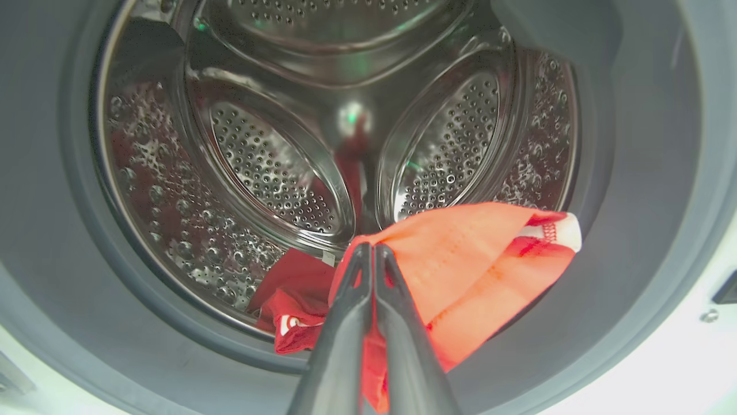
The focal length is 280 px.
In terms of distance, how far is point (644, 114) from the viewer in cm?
9.7

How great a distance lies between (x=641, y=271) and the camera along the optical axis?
11.5cm

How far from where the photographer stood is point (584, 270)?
13.3cm

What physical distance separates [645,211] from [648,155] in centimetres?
2.2

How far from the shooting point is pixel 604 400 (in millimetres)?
171

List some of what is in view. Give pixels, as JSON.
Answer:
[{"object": "red clothes", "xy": [461, 260]}]

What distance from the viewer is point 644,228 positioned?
10.9 centimetres

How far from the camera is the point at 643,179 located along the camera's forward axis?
105mm

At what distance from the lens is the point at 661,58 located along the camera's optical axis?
85 millimetres

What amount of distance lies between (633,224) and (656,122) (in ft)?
0.134

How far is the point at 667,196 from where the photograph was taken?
0.331 feet

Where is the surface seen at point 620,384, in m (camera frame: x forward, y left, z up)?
(0.165, -0.155, -0.101)

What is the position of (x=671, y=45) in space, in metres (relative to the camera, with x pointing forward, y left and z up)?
(0.082, -0.096, 0.056)
